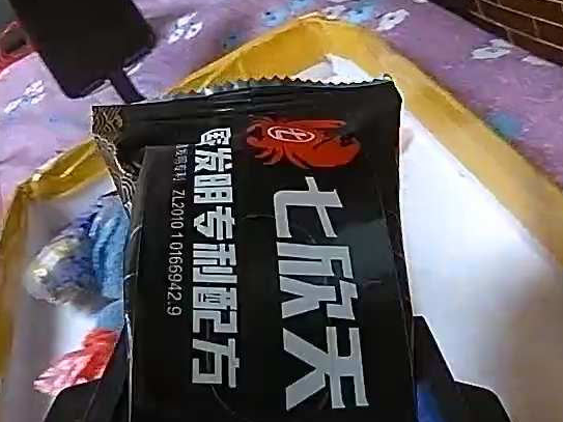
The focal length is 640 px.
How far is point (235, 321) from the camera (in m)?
0.104
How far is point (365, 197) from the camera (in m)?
0.124
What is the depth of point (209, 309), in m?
0.105
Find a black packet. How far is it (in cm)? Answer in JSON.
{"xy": [269, 265], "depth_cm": 11.1}
